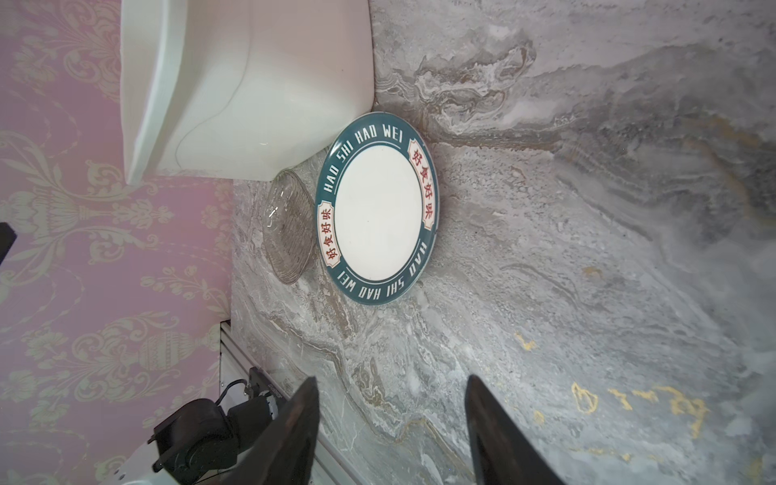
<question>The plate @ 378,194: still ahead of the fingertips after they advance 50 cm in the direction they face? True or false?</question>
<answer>false</answer>
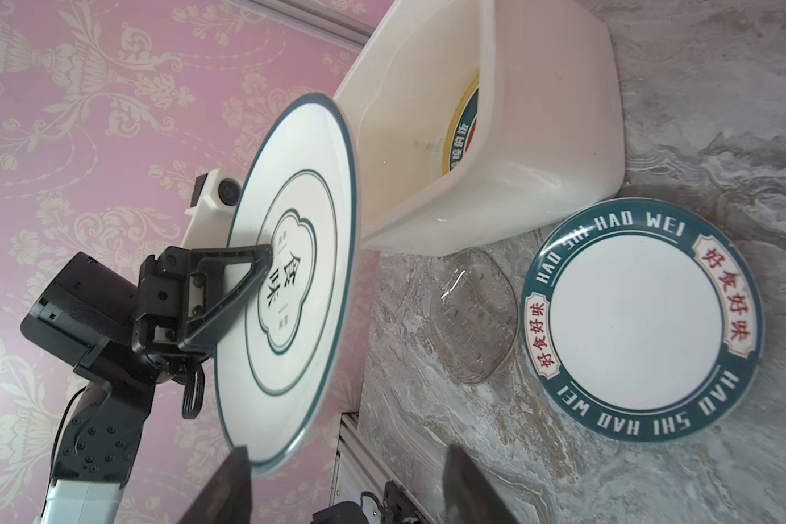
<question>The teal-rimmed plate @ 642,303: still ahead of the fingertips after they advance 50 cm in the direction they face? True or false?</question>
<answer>false</answer>
